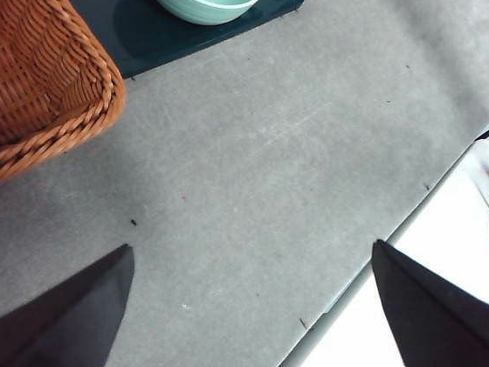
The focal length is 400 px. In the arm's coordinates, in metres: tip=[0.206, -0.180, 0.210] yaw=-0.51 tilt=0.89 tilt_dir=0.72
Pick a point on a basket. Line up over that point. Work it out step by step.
Basket: at (30, 78)
Spot straight below the gripper: (153, 312)
Offset right in the image: about -0.110 m
Offset up in the image: about 0.155 m
Image right, in the arm's axes = (cos(yaw), sin(yaw)) = (cos(-0.51), sin(-0.51)) = (0.873, -0.488)
Image up, in the arm's axes = (-sin(yaw), cos(yaw)) = (0.488, 0.873)
Move = offset right * image right + offset up * image up = -0.110 * (0.873, -0.488) + 0.155 * (0.488, 0.873) = (-0.020, 0.189) m
Target = tip + move = (0.206, -0.180) + (-0.020, 0.189) = (0.186, 0.009) m
Distance to move = sqrt((-0.020)^2 + 0.189^2) = 0.190 m
Already lined up (within 0.02 m)? 0.190 >= 0.02, so no
